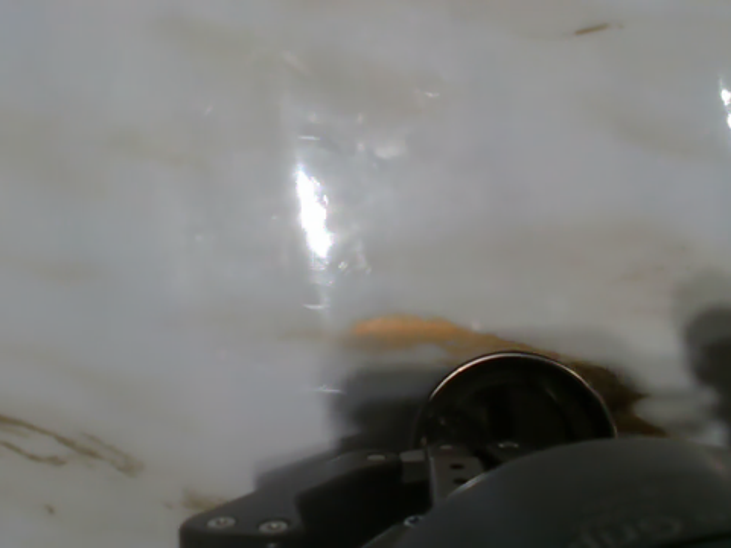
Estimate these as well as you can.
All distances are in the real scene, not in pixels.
Report the point-to-point distance between the spot at pixel (154,105) and the spot at pixel (9,149). Tell me briefly.
48 mm or so.

please estimate depth for the spot at pixel (259,349)
Tell me briefly.
About 216 mm.

If I drew a straight line from the spot at pixel (585,396) to the spot at pixel (201,497), how long would it be? Answer in a sentence.
My estimate is 122 mm.

For this image, determine the depth of the spot at pixel (425,232). Answer in a sentence.
It's about 220 mm away.

How far is the spot at pixel (425,232) from the spot at pixel (259,349)? Answer in a sentence.
I get 65 mm.

What's the range from the camera to the spot at pixel (585,396)? Tell me briefly.
About 210 mm.

How far away does the spot at pixel (201,497) sit from the point where this was shot? Answer in a sentence.
It's roughly 213 mm from the lens.

